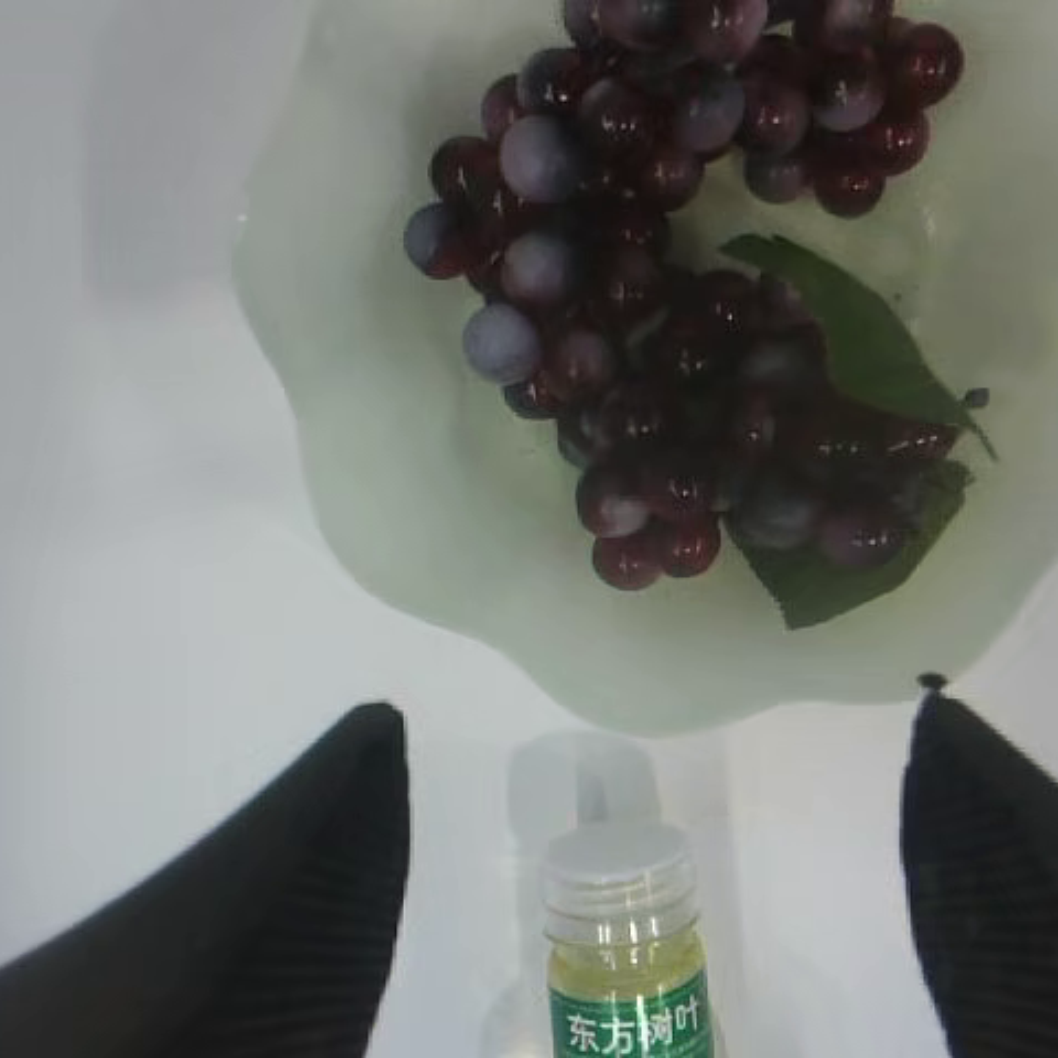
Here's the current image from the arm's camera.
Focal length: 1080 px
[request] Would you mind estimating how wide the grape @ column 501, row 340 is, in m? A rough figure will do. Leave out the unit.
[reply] 0.02
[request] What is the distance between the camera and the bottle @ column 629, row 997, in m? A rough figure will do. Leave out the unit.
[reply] 0.26
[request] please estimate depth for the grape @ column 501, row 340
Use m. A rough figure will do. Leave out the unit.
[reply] 0.24
